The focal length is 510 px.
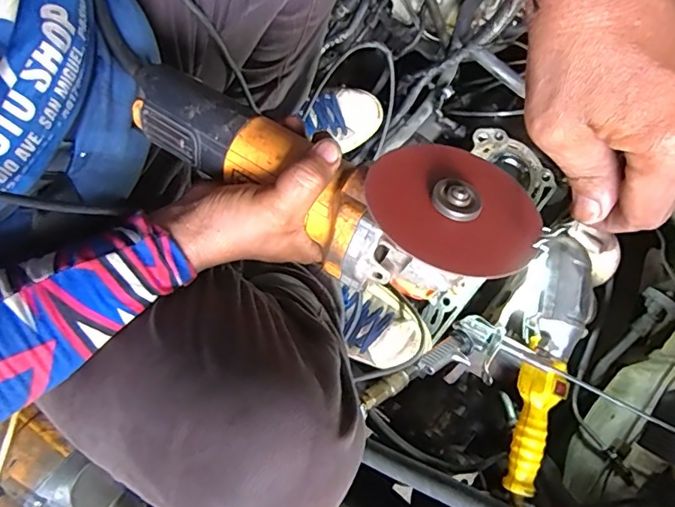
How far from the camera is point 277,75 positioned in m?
0.574

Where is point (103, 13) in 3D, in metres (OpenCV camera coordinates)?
(-0.170, -0.174, 0.368)

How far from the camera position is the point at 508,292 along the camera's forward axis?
70.4 cm

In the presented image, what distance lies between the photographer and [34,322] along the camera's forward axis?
11.30 inches

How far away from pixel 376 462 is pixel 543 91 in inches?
15.46

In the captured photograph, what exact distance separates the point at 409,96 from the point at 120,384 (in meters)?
0.653

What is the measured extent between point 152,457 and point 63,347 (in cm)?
8.9

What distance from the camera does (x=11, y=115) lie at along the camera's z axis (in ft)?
0.928

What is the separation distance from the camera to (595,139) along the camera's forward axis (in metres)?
0.223

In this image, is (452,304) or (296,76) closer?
(296,76)

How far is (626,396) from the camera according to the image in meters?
0.767

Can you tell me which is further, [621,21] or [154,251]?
[154,251]

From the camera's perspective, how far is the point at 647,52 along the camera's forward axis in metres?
0.191

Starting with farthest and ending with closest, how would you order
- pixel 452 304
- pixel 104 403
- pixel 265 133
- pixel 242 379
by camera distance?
pixel 452 304 → pixel 265 133 → pixel 104 403 → pixel 242 379

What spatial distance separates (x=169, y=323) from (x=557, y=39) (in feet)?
0.822

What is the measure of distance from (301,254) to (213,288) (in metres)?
0.064

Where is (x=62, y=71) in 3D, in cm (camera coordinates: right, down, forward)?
(-16.4, -10.9, 30.3)

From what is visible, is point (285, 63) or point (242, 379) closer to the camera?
point (242, 379)

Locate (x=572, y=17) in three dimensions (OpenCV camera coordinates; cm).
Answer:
(9.2, -9.2, 19.8)

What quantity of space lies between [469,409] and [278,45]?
0.558 metres

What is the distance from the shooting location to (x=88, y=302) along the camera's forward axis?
300 millimetres

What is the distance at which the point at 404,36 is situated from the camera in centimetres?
96.0

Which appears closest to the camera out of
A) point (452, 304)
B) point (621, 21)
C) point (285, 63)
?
point (621, 21)
